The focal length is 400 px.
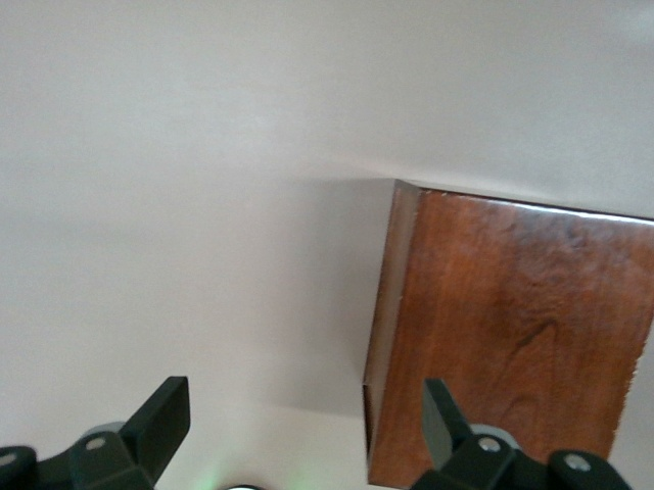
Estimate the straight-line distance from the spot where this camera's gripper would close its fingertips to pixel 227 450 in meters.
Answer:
0.65

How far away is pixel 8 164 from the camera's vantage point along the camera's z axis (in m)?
0.62

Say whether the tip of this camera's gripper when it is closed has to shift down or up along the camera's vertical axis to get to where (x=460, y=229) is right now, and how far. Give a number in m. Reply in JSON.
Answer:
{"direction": "up", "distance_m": 0.082}

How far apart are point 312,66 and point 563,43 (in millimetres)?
351

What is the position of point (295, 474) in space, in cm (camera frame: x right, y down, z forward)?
(-6.2, 40.6, 71.0)

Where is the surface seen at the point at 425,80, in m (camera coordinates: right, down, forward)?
(0.136, -0.242, 0.563)

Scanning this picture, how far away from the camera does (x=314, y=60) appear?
1.857 feet

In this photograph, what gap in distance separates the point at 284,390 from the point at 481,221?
17.93 inches

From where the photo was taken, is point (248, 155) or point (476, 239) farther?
point (248, 155)

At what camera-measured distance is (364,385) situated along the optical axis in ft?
2.15

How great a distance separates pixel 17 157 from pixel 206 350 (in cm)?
42.7

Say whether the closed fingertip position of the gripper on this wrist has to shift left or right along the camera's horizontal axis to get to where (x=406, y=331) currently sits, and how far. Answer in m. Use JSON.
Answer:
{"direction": "right", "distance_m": 0.090}

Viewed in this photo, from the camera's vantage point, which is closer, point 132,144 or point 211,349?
point 132,144

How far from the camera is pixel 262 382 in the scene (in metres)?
0.68

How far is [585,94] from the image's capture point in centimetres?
55.6

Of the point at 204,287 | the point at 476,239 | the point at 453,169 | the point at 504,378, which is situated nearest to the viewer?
the point at 476,239

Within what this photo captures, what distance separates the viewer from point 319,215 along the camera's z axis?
0.61 metres

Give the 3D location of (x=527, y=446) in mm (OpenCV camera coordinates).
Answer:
(221, 220, 438)

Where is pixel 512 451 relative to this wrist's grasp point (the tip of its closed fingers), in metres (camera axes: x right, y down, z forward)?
(0.056, -0.011, -0.065)

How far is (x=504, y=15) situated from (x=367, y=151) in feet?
0.85

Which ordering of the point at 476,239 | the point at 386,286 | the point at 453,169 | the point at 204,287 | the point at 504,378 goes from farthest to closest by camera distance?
1. the point at 204,287
2. the point at 453,169
3. the point at 386,286
4. the point at 504,378
5. the point at 476,239

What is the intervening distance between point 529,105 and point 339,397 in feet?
1.78

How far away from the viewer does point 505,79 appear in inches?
21.95

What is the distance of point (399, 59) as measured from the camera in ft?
1.84

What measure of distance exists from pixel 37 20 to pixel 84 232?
313 millimetres

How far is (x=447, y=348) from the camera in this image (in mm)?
418

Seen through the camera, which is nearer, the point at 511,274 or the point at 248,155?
the point at 511,274
